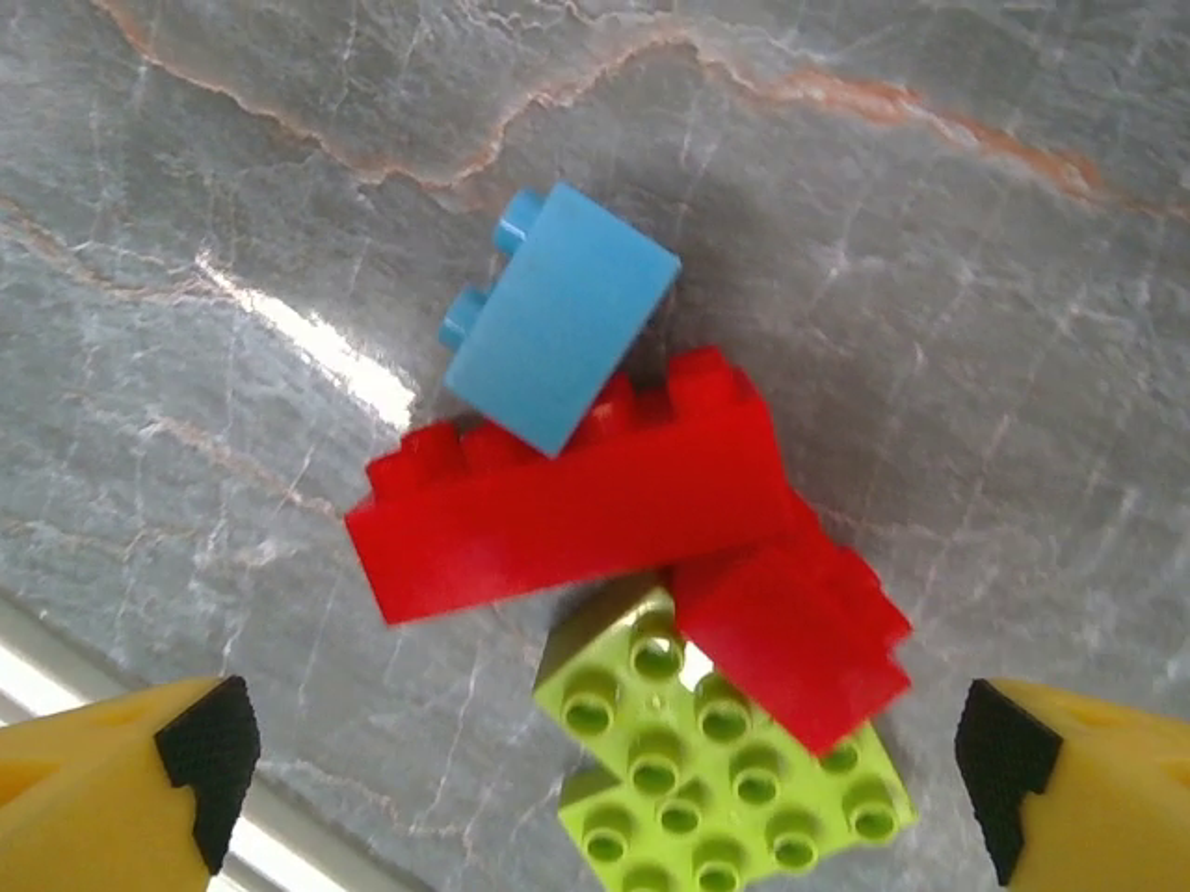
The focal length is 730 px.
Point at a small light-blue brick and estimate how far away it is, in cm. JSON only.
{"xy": [540, 344], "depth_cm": 9.8}
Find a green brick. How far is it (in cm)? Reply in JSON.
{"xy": [703, 800], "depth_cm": 14.0}
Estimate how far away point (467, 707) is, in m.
0.150
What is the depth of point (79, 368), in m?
0.138
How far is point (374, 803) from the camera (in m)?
0.159
